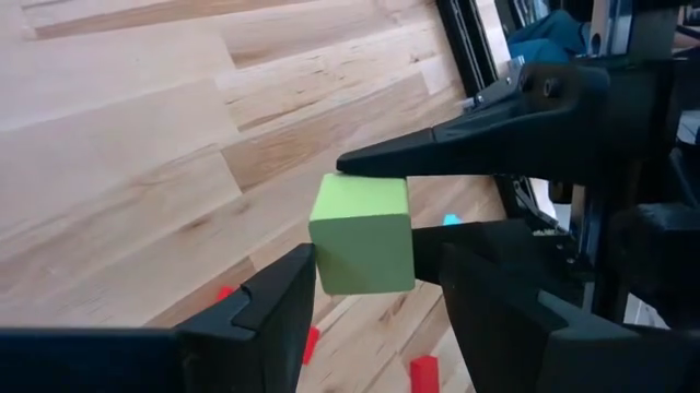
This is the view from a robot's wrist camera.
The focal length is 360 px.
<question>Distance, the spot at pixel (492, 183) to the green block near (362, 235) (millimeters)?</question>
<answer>475 millimeters</answer>
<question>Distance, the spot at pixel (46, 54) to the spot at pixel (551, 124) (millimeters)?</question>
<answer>267 millimeters</answer>
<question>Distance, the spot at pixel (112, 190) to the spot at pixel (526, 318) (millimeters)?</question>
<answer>241 millimeters</answer>
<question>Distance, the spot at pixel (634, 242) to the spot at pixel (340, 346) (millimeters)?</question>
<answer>267 millimeters</answer>
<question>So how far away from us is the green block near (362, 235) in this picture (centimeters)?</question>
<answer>11.1 centimeters</answer>
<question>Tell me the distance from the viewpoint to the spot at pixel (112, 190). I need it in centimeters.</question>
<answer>22.0 centimeters</answer>
